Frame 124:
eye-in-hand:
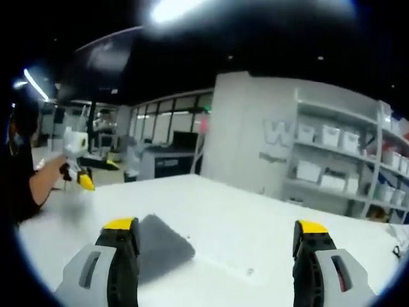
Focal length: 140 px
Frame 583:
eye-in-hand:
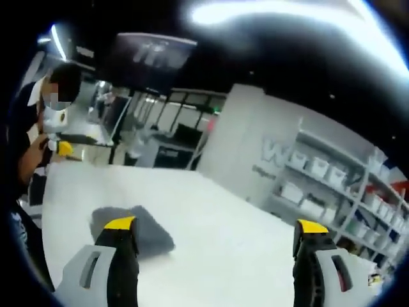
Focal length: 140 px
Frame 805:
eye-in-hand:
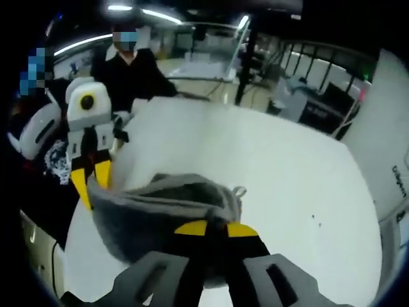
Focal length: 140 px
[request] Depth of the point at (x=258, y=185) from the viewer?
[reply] approx. 0.31 metres
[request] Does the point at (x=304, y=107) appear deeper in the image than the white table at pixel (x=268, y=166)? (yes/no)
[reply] yes
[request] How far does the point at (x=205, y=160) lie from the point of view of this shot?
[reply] approx. 0.34 metres
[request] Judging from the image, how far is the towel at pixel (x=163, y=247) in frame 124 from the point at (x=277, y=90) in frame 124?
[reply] approx. 2.85 metres
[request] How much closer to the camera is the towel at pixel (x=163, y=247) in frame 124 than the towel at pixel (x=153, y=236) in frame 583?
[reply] 0.05 metres
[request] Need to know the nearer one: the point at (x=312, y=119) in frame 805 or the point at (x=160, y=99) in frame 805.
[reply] the point at (x=160, y=99) in frame 805
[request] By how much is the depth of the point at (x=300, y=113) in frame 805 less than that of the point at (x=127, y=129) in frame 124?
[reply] 3.59 metres
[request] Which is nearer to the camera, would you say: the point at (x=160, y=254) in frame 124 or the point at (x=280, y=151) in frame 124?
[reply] the point at (x=160, y=254) in frame 124
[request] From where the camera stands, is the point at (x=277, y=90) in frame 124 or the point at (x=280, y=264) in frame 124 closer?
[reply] the point at (x=280, y=264) in frame 124
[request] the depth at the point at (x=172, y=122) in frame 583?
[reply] approx. 4.45 metres
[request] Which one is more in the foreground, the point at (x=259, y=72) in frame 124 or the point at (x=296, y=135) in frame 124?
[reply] the point at (x=296, y=135) in frame 124
